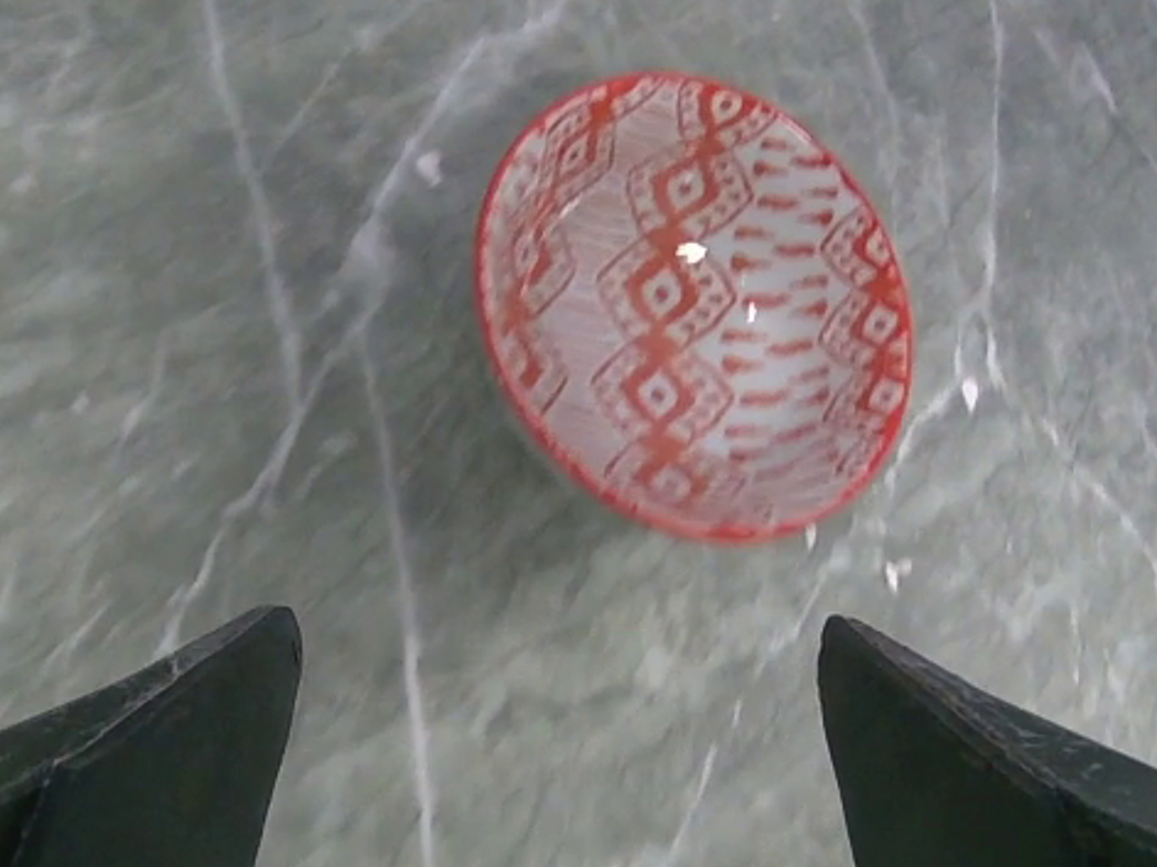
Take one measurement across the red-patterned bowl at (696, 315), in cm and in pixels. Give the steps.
Physical span ≈ 11.7 cm
Edge pixels: (617, 79), (769, 535)
Span in the image = √((769 − 617)² + (535 − 79)²) = 481 px
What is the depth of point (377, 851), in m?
0.238
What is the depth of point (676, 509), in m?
0.240
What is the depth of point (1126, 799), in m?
0.080
